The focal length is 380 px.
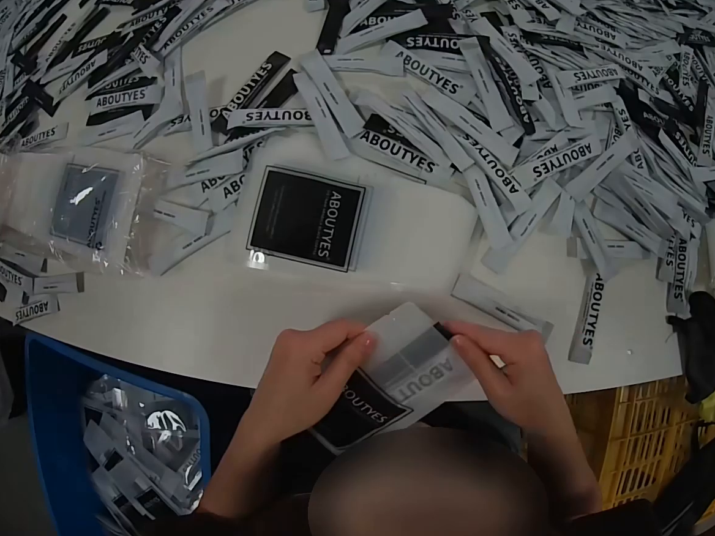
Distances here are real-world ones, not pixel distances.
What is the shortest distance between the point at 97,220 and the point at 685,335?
0.730 meters

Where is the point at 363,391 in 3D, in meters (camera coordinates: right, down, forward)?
(0.003, 0.105, 0.308)

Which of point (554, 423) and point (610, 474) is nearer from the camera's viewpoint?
point (554, 423)

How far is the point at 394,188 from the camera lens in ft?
1.204

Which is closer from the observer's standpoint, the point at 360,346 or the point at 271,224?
the point at 360,346

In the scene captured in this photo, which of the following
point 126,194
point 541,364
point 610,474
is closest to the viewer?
point 541,364

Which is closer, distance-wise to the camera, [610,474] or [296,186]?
[296,186]

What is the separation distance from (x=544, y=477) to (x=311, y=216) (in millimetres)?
336

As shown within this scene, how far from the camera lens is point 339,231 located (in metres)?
0.369

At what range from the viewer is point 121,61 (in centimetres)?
38.6

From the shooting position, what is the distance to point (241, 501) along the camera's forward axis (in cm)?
27.7

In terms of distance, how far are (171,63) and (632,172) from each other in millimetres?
608

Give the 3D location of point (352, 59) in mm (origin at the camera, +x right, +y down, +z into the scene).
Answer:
(-12, -237, 384)

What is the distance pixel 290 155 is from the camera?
1.187 ft

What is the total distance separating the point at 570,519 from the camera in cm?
27.7

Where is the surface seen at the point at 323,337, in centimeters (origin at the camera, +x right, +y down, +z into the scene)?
(-2.5, 5.1, 27.0)

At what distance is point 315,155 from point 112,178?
0.754 feet

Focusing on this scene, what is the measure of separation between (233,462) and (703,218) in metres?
0.619

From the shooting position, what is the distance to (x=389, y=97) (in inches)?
15.14

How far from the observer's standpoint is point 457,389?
0.301m

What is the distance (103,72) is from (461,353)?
571 millimetres

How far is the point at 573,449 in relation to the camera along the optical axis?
266 millimetres

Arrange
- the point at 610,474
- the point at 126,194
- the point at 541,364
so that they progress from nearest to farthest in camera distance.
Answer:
the point at 541,364
the point at 126,194
the point at 610,474
